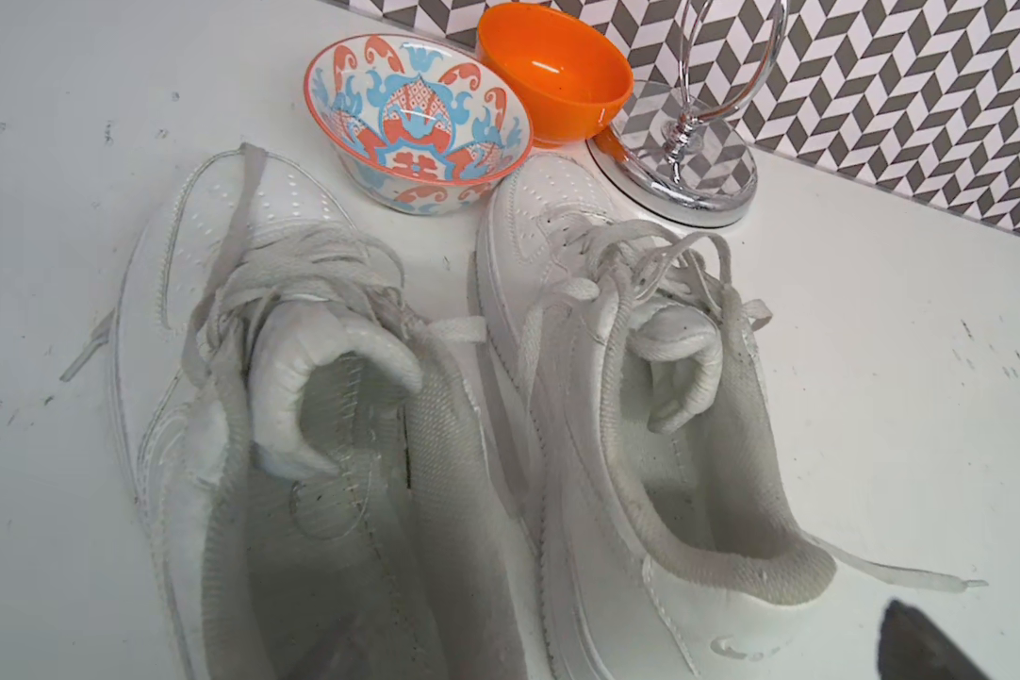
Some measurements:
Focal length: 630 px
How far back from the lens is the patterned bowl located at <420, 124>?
Somewhere near 40.9 centimetres.

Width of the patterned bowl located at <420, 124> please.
That'd be about 12.7 centimetres.

